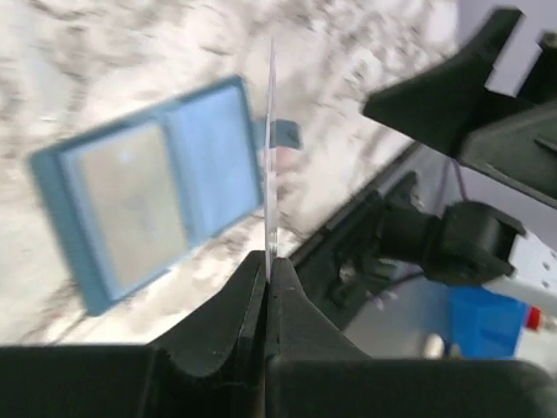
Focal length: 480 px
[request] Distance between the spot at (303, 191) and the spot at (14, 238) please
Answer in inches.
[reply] 10.0 inches
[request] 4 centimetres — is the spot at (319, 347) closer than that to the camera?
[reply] nope
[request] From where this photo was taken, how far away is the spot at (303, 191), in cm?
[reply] 44.2 centimetres
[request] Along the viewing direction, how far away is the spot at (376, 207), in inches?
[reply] 21.7 inches
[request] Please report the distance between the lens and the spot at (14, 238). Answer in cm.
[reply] 24.2 centimetres
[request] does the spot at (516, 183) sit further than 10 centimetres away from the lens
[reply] yep
